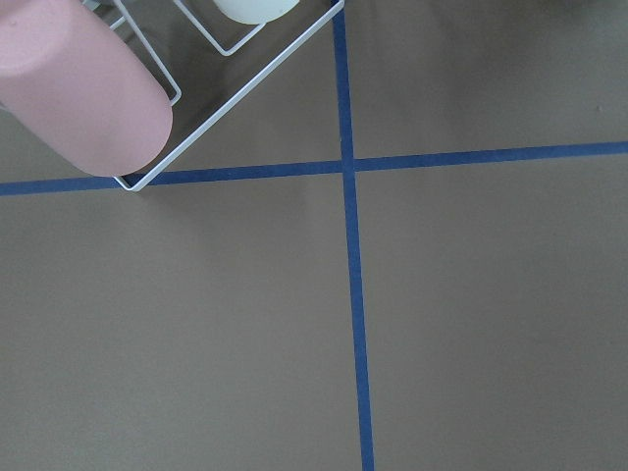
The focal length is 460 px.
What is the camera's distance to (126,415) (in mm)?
366

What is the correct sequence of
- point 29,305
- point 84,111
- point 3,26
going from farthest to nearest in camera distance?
point 29,305, point 84,111, point 3,26

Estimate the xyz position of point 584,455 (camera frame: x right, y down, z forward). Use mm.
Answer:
(224, 181, 376)

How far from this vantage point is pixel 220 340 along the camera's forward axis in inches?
14.41

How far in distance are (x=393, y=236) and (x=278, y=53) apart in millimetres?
172

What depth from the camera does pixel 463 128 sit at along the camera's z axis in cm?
36.6

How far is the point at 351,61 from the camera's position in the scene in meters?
0.362

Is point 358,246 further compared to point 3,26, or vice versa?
point 358,246

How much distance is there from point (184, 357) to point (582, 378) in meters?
0.325

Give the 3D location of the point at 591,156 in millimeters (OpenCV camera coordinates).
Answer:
(224, -66, 369)

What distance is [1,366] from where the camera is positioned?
1.189 feet

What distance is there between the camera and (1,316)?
361 mm

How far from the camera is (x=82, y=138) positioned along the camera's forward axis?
25.7 centimetres

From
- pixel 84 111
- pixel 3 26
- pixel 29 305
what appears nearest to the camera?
pixel 3 26

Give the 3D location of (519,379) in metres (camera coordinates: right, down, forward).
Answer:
(0.168, 0.115, 0.373)

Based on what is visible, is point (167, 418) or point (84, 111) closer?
point (84, 111)

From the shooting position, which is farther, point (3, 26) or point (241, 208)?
point (241, 208)

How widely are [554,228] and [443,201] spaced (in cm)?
9.4

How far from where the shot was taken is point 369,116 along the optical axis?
36.4cm

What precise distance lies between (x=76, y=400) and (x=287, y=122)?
0.280 meters

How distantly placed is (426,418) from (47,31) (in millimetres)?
362

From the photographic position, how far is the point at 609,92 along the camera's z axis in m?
0.368

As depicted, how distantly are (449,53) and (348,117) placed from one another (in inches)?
3.76
